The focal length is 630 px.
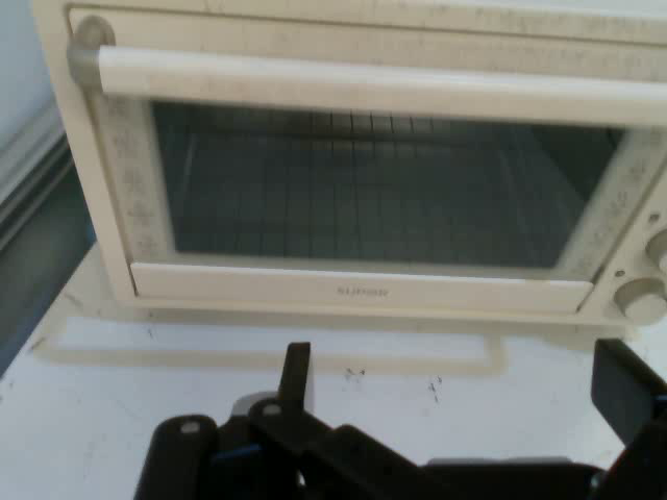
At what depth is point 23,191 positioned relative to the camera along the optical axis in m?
0.680

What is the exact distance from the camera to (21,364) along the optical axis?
0.541 m

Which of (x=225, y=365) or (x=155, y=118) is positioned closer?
(x=155, y=118)

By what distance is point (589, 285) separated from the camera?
0.527 metres

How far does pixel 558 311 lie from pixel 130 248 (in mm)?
363

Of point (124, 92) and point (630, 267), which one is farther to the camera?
point (630, 267)

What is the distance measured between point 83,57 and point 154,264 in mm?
209

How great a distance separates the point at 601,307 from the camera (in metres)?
0.546

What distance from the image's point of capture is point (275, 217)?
52.5cm

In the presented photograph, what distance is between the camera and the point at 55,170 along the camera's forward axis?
2.375 feet

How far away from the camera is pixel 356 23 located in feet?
1.197

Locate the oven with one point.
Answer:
(365, 186)

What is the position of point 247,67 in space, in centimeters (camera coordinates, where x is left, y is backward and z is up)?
(4.6, -33.8, 9.7)

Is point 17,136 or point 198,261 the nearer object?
point 198,261

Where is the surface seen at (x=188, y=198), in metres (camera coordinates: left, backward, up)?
(0.113, -0.486, 0.039)

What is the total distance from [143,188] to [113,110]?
7.1 centimetres

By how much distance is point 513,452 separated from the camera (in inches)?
20.02

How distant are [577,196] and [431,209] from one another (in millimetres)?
114
